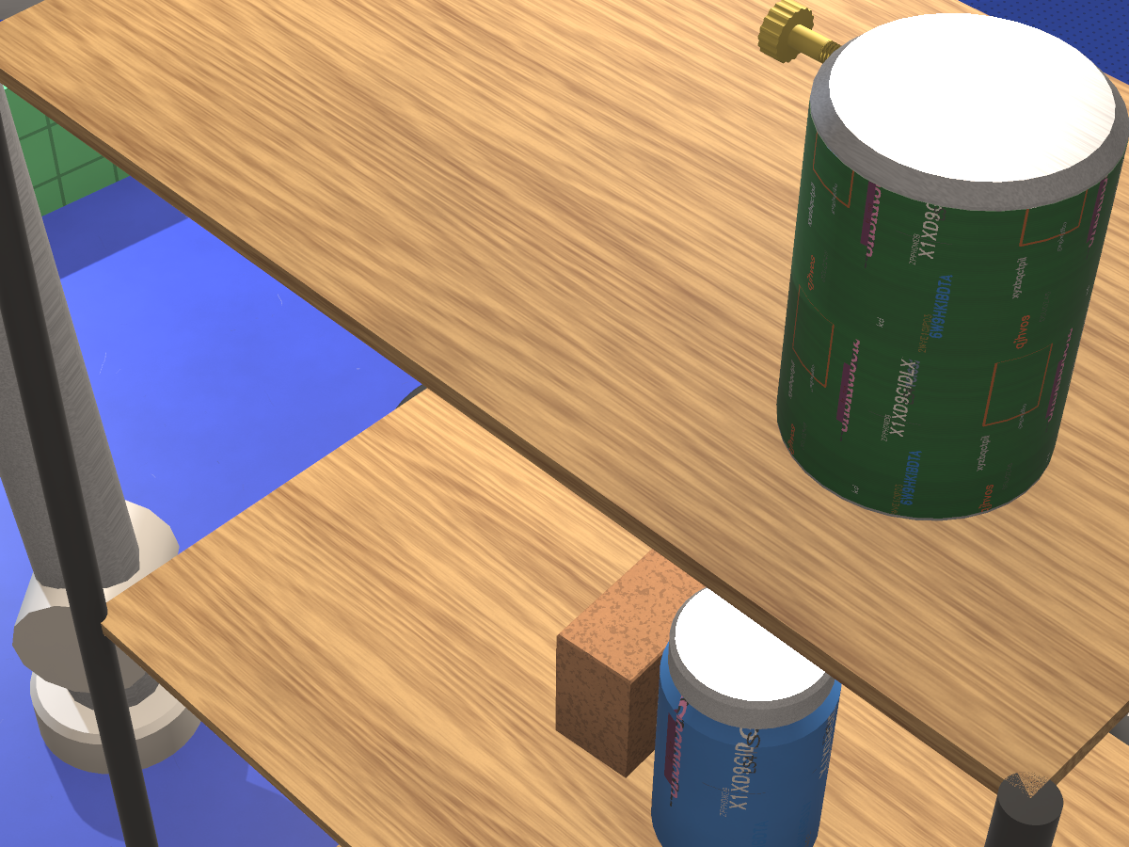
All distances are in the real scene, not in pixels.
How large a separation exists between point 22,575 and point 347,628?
1.554 ft

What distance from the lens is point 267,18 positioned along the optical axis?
2.338 ft

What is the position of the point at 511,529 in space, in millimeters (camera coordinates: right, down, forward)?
(-23, 46, 940)

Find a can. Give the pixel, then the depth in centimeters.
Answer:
[944, 261], 48.9 centimeters

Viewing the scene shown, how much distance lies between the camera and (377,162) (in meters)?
0.658

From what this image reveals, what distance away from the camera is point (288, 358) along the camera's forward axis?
1448 millimetres

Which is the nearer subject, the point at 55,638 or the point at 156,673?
the point at 156,673

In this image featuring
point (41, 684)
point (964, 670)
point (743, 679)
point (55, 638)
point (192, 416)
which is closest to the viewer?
point (964, 670)

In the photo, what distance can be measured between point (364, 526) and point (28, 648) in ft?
0.949

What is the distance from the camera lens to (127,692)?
1185 millimetres

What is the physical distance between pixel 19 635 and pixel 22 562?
191 millimetres

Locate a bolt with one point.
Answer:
[792, 34]

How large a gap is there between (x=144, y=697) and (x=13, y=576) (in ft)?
0.529

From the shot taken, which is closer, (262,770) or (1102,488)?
(1102,488)

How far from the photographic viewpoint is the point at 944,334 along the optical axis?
0.504m

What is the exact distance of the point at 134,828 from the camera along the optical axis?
3.284ft

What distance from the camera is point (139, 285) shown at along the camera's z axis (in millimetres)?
1500

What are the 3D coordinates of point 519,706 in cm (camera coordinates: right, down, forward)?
(-1.8, 11.4, 87.1)

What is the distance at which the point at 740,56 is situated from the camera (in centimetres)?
70.0
